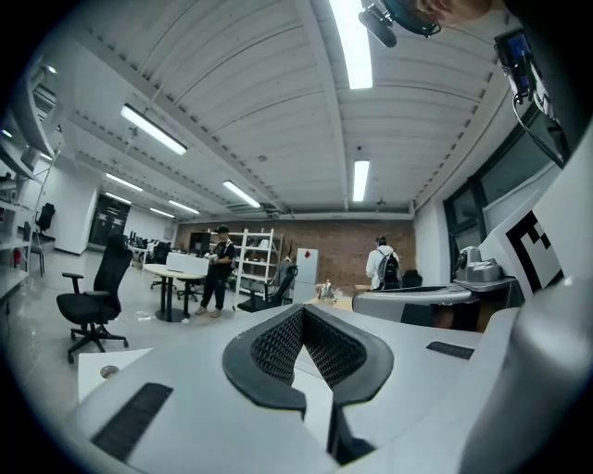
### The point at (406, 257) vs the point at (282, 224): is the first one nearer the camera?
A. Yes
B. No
A. Yes

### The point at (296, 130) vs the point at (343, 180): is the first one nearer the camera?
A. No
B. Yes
B. Yes

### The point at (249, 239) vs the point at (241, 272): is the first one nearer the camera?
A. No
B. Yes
A. No

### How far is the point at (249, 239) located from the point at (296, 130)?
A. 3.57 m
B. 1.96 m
A. 3.57 m

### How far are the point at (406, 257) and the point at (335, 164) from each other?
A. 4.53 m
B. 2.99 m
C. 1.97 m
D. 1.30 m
B. 2.99 m

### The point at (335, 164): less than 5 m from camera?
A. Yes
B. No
A. Yes

